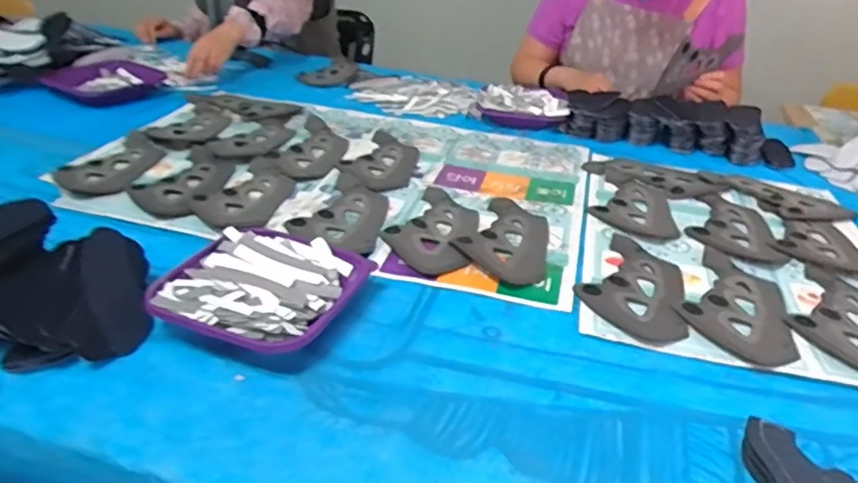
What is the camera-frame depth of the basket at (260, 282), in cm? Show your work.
Edge pixels: (145, 298), (375, 265)
Real span across the line of sight ~ 23.7 cm
Apparent span = sqrt((375 - 145)**2 + (298 - 265)**2) = 232 px
Focal length ~ 630 px
Depth = focal length * real span / apparent span = 630 * 23.7 / 232 = 64.4 cm
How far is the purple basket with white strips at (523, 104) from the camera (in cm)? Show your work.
Edge pixels: (476, 102), (570, 113)
Real span across the line of sight ~ 18.2 cm
Apparent span = sqrt((570 - 476)**2 + (113 - 102)**2) = 95 px
Depth = focal length * real span / apparent span = 630 * 18.2 / 95 = 120.7 cm
